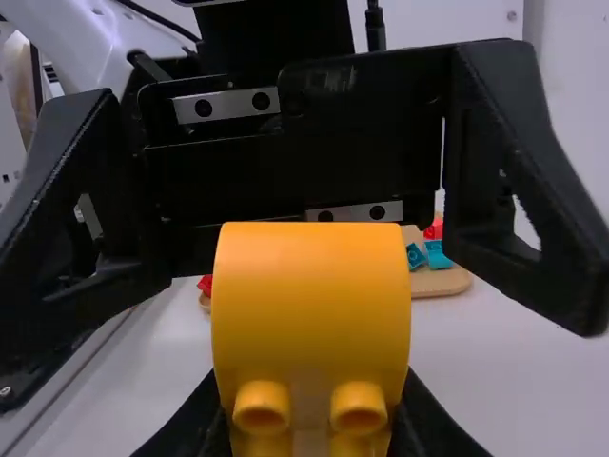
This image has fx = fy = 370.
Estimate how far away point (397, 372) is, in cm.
6.9
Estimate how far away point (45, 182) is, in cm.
7.7
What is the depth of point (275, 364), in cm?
6.8
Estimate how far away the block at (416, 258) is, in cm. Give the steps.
True span ≈ 3.6 cm
Edge pixels: (414, 242), (418, 268)
Span in the image = √((418 - 414)² + (268 - 242)²) = 26 px
Distance from the camera = focal length × true span / span in the image = 370 × 3.6 / 26 = 51.2 cm
